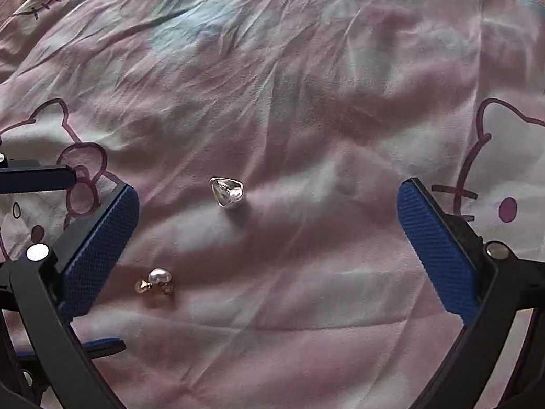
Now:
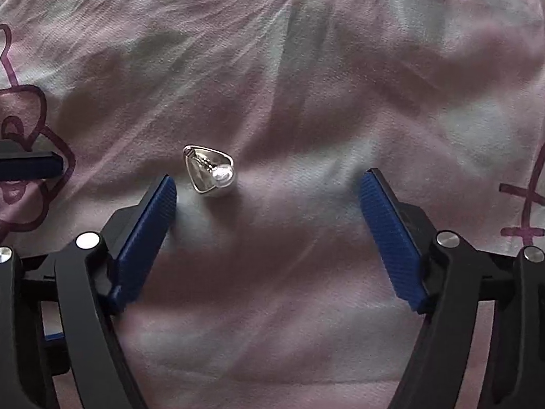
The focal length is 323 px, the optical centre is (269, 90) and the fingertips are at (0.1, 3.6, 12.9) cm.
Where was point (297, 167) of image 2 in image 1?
[285, 184]
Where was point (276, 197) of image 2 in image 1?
[273, 205]
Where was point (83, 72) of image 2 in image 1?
[134, 133]
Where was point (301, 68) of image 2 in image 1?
[284, 119]
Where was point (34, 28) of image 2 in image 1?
[86, 100]
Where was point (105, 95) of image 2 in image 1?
[152, 148]
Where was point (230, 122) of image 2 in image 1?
[239, 160]
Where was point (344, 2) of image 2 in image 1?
[312, 66]
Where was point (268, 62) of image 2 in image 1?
[261, 117]
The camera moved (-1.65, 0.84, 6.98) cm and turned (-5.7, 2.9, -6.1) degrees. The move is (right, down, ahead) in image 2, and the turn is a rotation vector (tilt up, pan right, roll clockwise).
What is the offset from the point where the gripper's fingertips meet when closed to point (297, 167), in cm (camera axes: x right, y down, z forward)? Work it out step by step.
In image 1: (285, 184)
Lens distortion: small
Corrected for the turn = (285, 184) rotated by (5.7, -2.9, 6.1) degrees = (260, 150)
Disparity in x = 260 − 297 = -37 px
Pixels from centre = 260 − 269 = -9 px
Depth = (focal length × move right − pixels from centre × move ahead) / disparity = (323 × (-1.65) − (-9) × 6.98) / (-37) = (-532.95 − (-62.82)) / (-37) = -470.13 / (-37) = 12.7 cm
Right of the camera = (x − centre x) × depth / focal length = (297 − 269) × 12.7 / 323 = 1.1 cm
Down from the camera = (y − centre y) × depth / focal length = (167 − 90) × 12.7 / 323 = 3.0 cm
Offset = (right, down, depth) − fingertips = (1.1, 3.0, 12.7) − (0.1, 3.6, 12.9) = (1.0, -0.6, -0.2) cm
Between the fingers? yes
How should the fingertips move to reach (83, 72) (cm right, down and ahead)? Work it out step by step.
In image 1: (134, 133)
Lens distortion: too large to triangulate
Depth by eye ≈ 14.6 cm
Right of the camera ≈ -9.5 cm
Down from the camera ≈ -1.0 cm
Offset = (right, down, depth) − fingertips = (-9.5, -1.0, 14.6) − (0.1, 3.6, 12.9) = (-9.6, -4.6, 1.7) cm
Between the fingers? no
